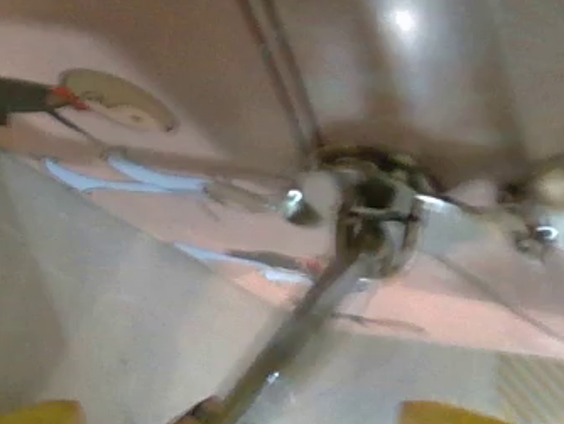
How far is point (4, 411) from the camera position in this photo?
3.72 inches

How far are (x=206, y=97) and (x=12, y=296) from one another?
0.162 ft

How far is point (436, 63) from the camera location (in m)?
0.055

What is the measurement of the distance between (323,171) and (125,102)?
0.076 ft

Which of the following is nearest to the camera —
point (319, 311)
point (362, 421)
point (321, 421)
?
point (319, 311)

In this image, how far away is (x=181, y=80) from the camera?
0.064m

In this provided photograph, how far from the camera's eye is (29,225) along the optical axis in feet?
0.320

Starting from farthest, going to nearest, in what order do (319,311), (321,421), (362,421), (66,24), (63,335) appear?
(362,421)
(321,421)
(63,335)
(319,311)
(66,24)

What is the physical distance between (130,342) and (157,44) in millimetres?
74

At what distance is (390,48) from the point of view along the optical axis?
0.054 meters

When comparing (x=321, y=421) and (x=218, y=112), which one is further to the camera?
(x=321, y=421)

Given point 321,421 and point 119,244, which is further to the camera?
point 321,421

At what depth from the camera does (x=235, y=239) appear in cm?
11.5

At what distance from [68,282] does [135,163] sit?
0.096 feet

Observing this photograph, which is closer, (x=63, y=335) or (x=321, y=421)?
(x=63, y=335)

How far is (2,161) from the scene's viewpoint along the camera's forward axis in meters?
0.093

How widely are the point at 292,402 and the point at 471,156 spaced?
0.414 feet

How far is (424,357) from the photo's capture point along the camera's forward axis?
294 millimetres

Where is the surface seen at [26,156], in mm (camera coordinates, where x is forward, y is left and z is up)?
(93, 37, 8)

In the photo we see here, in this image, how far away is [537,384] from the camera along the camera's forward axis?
49.9 cm

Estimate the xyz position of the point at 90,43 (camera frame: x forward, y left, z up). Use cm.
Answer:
(6.0, 1.8, 1.6)

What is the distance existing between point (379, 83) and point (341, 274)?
0.089ft

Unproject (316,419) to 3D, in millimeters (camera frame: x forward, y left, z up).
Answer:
(194, -10, -60)
